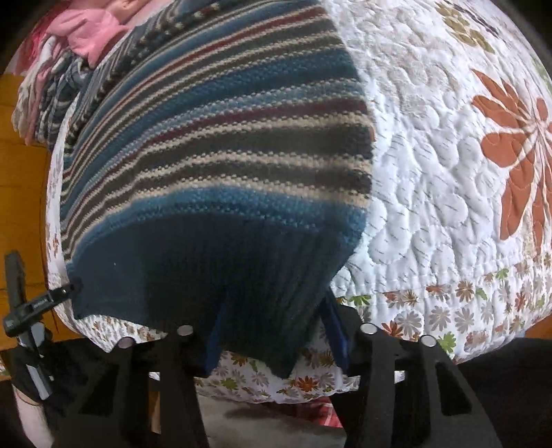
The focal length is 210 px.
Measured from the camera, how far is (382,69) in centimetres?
12.7

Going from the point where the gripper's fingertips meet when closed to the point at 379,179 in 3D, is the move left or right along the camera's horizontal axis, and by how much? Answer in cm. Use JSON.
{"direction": "right", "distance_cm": 7.3}

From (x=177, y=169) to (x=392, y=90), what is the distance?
177mm

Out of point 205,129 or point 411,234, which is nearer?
point 205,129

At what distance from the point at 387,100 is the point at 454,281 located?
149 millimetres

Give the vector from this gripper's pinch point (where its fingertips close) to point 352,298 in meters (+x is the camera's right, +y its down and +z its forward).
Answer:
(0.052, 0.008, 0.007)

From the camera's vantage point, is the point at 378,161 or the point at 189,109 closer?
the point at 189,109

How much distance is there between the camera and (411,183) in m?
0.13

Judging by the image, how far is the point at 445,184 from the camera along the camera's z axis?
0.12m

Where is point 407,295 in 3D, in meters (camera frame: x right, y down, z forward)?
(0.090, 0.042, 0.122)

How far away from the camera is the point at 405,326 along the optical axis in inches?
4.68

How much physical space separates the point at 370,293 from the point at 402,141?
11.6 centimetres

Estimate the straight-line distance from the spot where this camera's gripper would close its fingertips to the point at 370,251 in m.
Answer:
0.07

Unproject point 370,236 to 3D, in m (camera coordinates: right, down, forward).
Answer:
(0.065, 0.001, 0.135)

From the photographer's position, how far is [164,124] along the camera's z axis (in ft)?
0.38

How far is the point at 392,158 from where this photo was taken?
0.436 feet

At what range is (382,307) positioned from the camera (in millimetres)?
126

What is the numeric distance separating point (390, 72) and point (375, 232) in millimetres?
144

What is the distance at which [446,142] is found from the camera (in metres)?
0.11

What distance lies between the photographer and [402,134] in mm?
129

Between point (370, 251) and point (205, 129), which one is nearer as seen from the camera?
point (205, 129)

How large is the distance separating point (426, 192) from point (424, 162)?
24 millimetres

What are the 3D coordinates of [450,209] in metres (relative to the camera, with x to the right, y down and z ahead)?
(0.126, -0.019, 0.115)

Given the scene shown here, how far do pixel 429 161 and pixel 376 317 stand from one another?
0.399 ft
